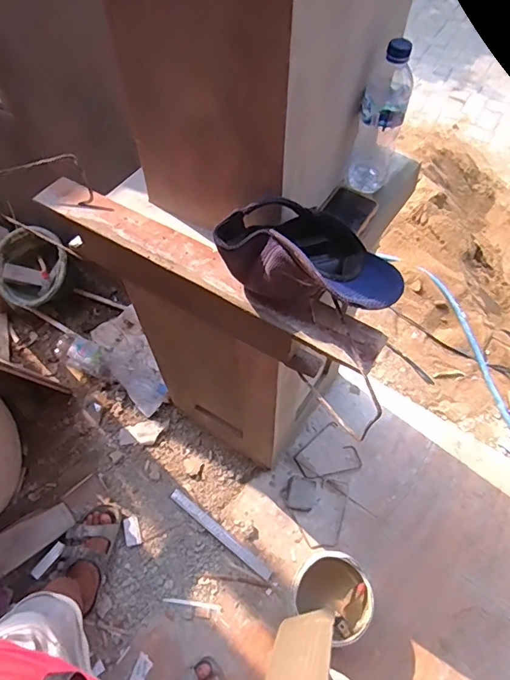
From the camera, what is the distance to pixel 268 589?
1.146 meters

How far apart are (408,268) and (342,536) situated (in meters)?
0.916

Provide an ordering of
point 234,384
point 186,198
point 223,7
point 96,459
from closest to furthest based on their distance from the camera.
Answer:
point 223,7, point 186,198, point 234,384, point 96,459

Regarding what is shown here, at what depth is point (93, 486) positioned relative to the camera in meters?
1.195

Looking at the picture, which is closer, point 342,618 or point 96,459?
point 342,618

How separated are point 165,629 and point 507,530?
0.910m

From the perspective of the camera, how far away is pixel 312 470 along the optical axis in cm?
130.0

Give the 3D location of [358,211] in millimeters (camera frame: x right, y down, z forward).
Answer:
(195, -242, 868)

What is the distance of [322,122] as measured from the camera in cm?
58.8

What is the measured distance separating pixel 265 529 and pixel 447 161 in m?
1.631

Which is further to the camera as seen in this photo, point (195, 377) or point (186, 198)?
point (195, 377)

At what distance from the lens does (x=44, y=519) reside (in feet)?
3.749

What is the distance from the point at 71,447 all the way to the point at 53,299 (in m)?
0.485

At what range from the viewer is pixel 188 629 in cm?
110.2

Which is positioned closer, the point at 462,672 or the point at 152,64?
the point at 152,64

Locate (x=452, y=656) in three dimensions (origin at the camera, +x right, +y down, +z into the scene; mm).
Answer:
(466, 746, 1083)

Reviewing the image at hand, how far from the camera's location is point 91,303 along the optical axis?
4.837 ft

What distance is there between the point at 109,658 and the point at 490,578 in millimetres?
948

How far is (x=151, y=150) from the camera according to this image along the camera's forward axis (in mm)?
677

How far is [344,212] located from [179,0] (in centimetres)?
46.7

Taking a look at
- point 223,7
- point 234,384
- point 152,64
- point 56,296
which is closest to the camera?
point 223,7

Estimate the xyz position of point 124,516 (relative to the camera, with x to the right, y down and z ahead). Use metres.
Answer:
(-0.330, 0.447, 1.166)

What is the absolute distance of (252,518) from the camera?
48.46 inches
